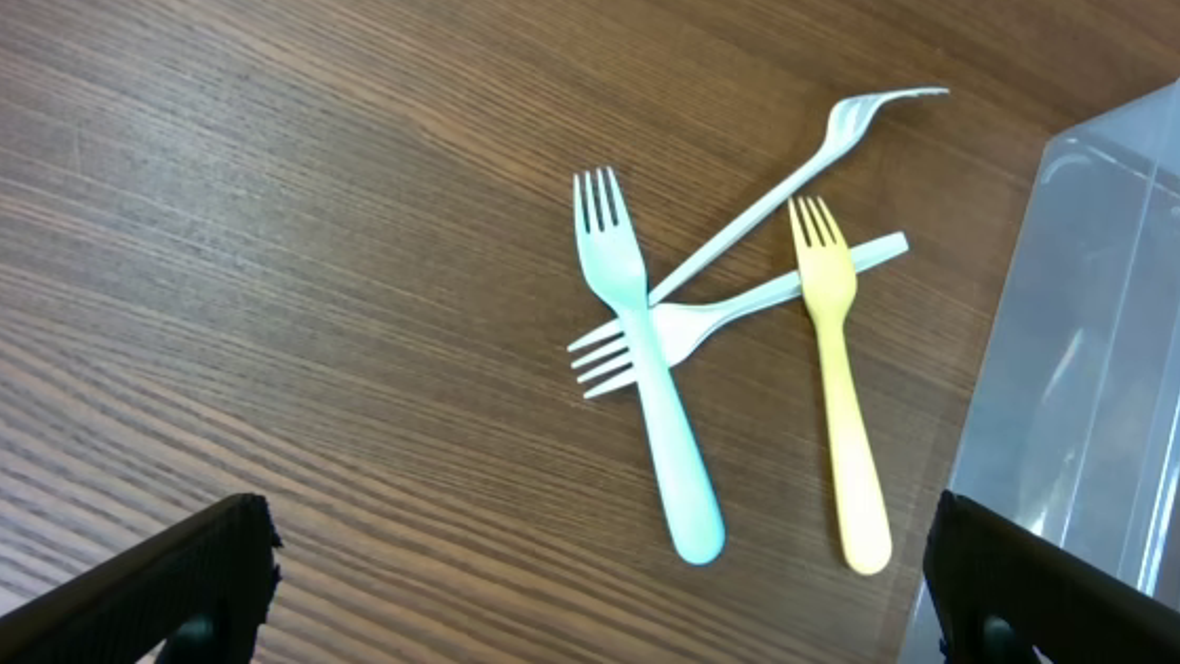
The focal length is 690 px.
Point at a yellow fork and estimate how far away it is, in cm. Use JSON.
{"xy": [820, 243], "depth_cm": 29.2}
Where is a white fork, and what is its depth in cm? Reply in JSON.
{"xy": [683, 323], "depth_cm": 27.3}
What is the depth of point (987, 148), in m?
0.325
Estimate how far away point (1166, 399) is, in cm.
21.8
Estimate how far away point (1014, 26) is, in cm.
33.8
